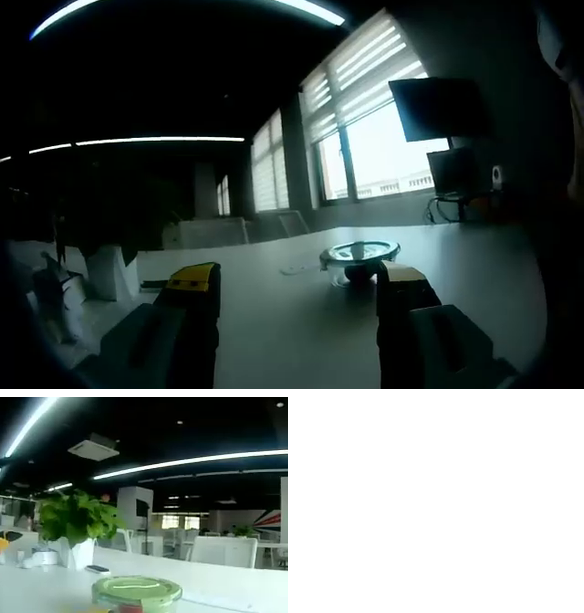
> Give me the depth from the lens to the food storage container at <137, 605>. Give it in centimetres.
approx. 30.4 centimetres
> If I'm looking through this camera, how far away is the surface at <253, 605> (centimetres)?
approx. 42.7 centimetres
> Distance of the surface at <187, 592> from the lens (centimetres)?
approx. 57.5 centimetres
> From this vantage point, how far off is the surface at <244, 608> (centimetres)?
approx. 41.3 centimetres
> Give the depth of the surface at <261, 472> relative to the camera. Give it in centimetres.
approx. 487.2 centimetres
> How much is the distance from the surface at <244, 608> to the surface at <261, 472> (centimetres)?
approx. 537.9 centimetres
